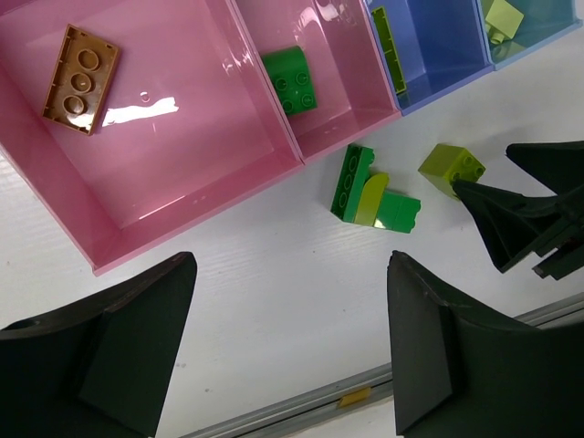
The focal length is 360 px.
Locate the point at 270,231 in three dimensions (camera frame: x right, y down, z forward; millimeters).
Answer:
(-19, 8, 320)

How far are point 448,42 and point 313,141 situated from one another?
128 millimetres

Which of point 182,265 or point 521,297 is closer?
point 182,265

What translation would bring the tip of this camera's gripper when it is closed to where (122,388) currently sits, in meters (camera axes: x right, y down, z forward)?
(-0.038, 0.027, -0.056)

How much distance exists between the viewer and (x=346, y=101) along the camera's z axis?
29.9 cm

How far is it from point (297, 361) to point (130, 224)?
0.21m

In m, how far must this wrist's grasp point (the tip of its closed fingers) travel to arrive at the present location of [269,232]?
0.17

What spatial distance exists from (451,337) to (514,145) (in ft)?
0.92

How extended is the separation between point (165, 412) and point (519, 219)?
0.35m

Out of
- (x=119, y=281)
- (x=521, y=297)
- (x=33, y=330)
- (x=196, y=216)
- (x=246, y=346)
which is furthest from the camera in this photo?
(x=521, y=297)

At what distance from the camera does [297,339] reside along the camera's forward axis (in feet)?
1.18

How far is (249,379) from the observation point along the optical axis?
1.187 feet

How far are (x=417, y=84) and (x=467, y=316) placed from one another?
0.816 feet

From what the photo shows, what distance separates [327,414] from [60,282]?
0.30 meters

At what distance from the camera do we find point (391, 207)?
0.31 meters

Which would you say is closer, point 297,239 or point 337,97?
point 337,97

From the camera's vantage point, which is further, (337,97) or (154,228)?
(337,97)

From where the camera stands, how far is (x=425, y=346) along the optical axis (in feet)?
0.31

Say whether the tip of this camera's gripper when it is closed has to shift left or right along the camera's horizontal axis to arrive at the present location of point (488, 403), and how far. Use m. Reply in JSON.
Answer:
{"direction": "right", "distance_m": 0.041}

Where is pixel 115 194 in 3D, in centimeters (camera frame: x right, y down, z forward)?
(-13.7, -2.1, 27.7)

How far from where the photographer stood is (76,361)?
0.07 meters

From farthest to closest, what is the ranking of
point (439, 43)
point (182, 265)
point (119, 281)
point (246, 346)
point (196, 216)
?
point (246, 346), point (119, 281), point (439, 43), point (196, 216), point (182, 265)

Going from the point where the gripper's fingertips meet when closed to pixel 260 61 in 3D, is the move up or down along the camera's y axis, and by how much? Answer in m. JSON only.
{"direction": "up", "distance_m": 0.111}

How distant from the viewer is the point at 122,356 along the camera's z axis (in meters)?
0.09

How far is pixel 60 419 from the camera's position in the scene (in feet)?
0.24

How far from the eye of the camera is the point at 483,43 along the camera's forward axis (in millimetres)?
241

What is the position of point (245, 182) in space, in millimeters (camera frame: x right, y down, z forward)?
(-33, -28, 252)
